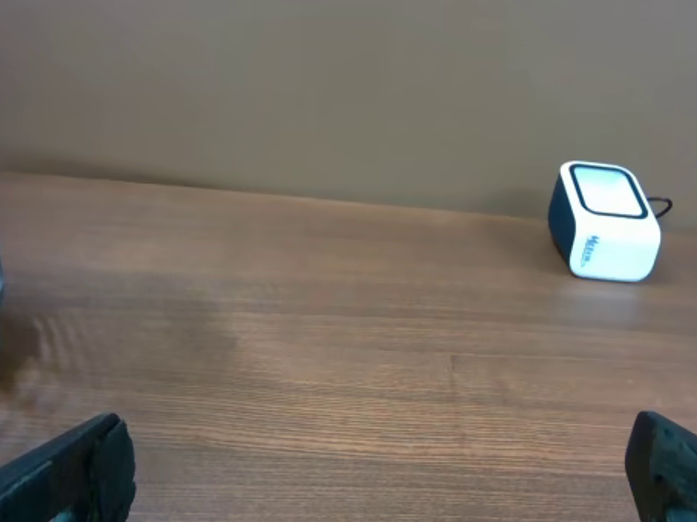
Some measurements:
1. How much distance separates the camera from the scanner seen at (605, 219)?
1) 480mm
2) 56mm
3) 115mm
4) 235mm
1) 480mm
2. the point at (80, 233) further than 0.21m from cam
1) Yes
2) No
1) Yes
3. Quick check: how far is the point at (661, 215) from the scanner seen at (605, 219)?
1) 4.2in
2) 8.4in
2) 8.4in
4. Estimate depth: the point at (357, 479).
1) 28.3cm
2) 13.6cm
1) 28.3cm
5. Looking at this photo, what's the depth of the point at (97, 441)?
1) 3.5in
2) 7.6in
1) 3.5in
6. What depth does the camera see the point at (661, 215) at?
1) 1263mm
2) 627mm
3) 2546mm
2) 627mm
